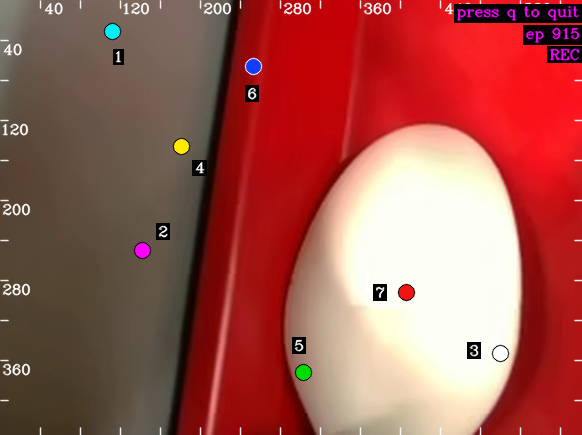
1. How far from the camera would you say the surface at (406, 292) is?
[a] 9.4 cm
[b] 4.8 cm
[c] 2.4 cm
a
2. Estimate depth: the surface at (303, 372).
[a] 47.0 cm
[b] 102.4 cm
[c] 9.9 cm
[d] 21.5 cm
c
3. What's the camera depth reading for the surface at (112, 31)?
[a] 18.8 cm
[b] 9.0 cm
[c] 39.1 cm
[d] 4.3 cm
b
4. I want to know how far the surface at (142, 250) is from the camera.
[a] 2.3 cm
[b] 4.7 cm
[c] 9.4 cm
c
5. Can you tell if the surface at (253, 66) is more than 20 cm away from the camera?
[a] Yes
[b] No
b
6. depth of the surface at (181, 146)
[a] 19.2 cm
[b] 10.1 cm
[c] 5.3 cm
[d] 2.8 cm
b
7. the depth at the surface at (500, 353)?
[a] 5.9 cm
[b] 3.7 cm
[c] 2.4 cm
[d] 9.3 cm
d
